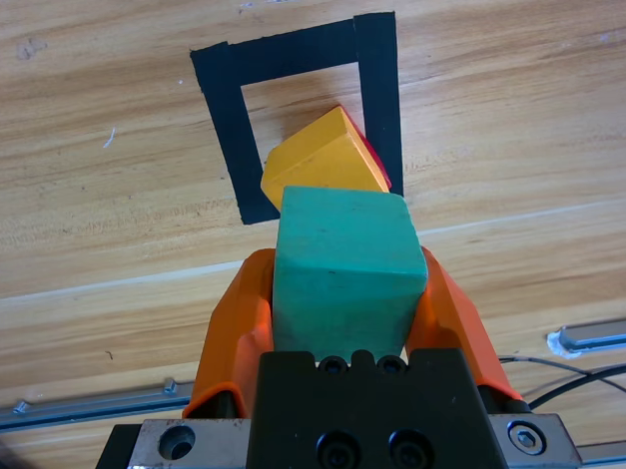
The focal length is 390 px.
Estimate the depth separation of the point at (26, 244) relative to the point at (226, 68).
approx. 52 millimeters
Estimate the depth separation of the point at (173, 206) relative to the point at (459, 49).
approx. 42 millimeters
Estimate the depth separation of the point at (95, 211) relative to the point at (361, 151).
approx. 92 millimeters
From this vantage point, how far off is the point at (179, 336)?
approx. 302 millimeters
Give me the direct distance from the point at (459, 49) to the point at (95, 211).
approx. 228 millimeters
